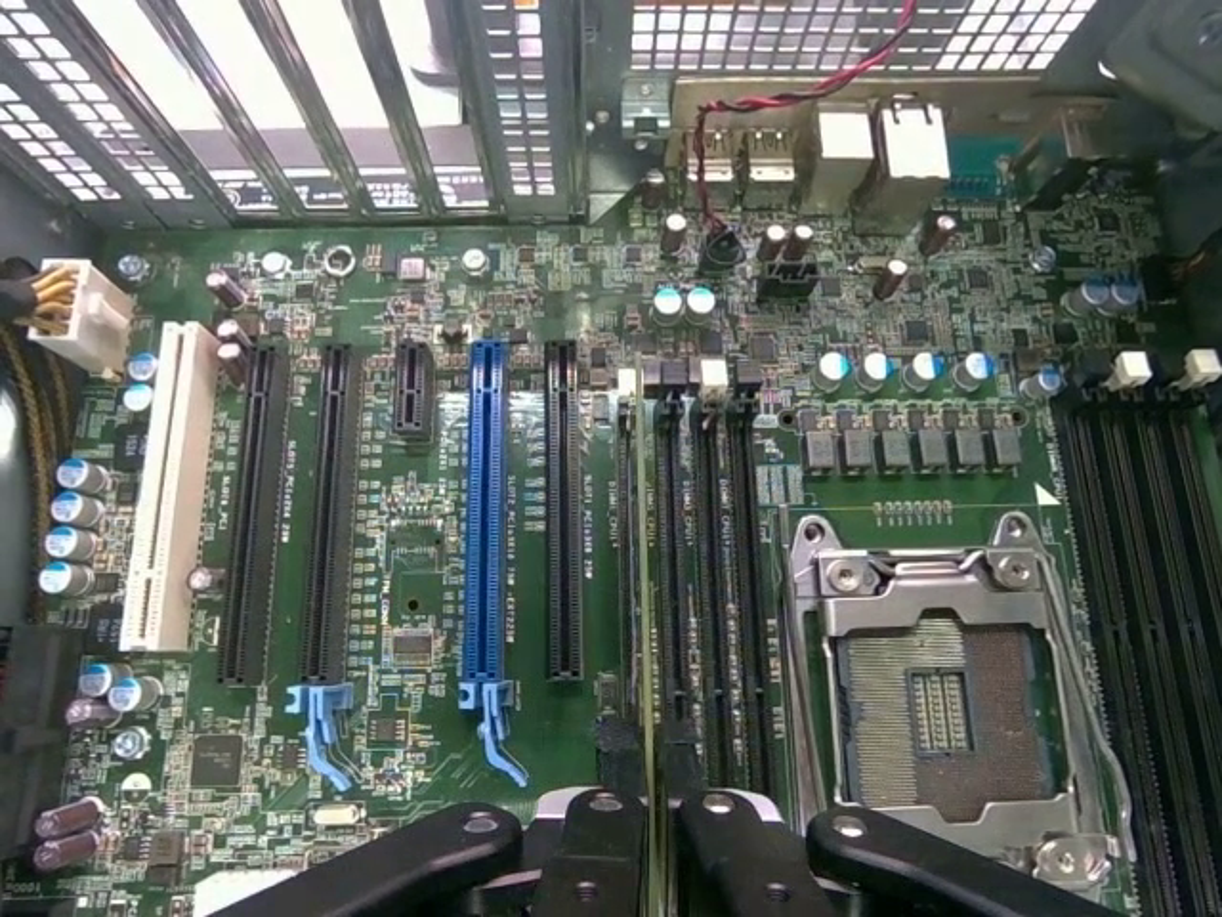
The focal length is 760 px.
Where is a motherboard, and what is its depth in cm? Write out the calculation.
Position in the image: (604, 505)
Edge pixels: (95, 554), (1076, 550)
Size in the image = √((1076 − 95)² + (554 − 550)²) = 981 px
Real size ≈ 26.6 cm
Distance from the camera = focal length × real size / size in the image = 760 × 26.6 / 981 = 20.6 cm
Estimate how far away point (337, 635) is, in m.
0.194
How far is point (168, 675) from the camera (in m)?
0.192
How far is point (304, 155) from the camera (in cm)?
19.7
